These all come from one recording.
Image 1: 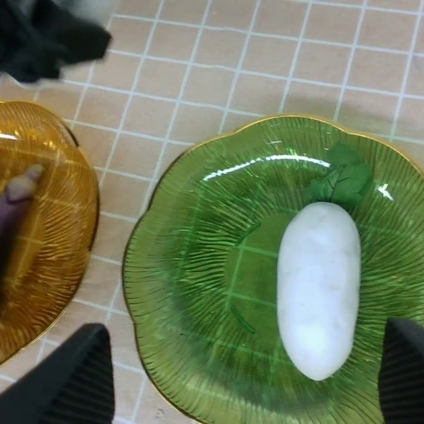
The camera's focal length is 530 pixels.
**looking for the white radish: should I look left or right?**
right

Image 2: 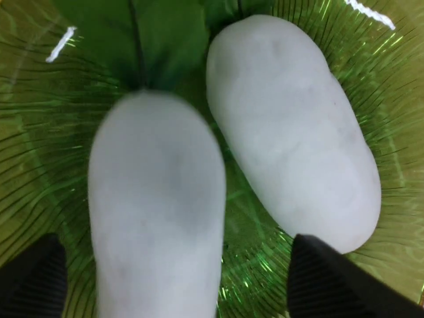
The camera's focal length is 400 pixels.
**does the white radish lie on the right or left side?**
right

